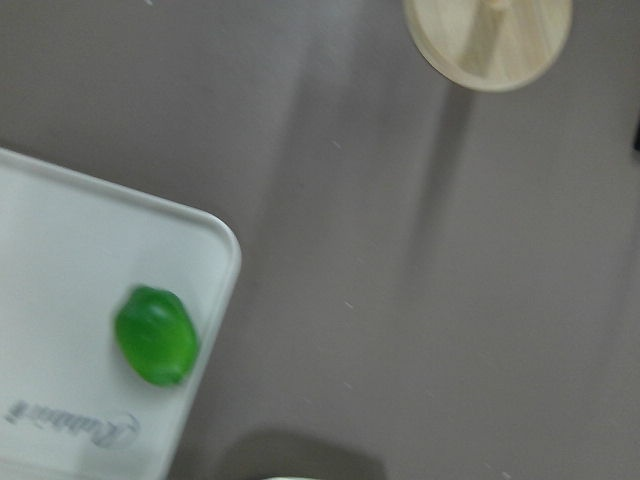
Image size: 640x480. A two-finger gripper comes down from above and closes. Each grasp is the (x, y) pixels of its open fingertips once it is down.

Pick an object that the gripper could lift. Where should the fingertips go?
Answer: [[113, 359], [204, 305]]

